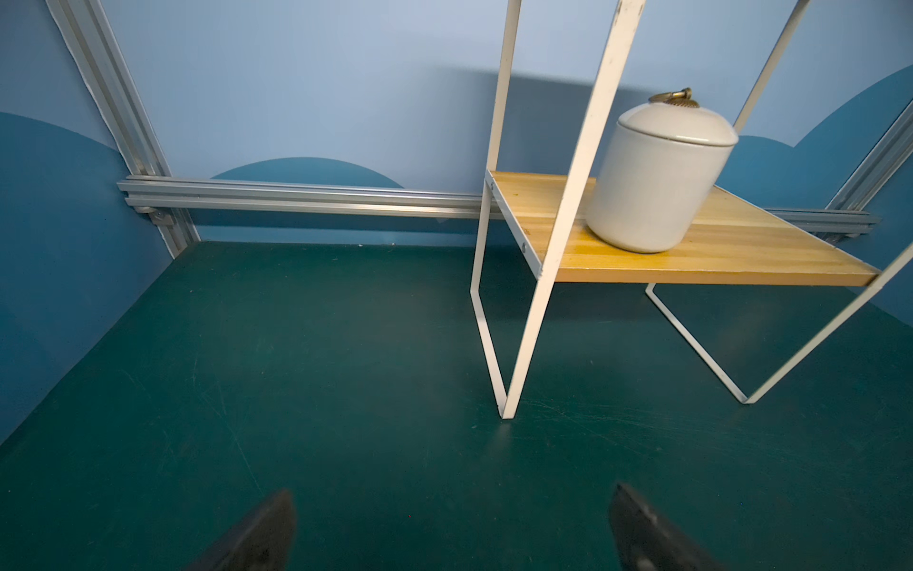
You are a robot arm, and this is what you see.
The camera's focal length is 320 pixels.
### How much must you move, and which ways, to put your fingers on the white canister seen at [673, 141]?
right 0.136 meters / up 0.086 meters / forward 0.155 meters

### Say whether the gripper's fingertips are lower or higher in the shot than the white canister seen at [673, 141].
lower

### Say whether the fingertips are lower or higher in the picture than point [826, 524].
higher

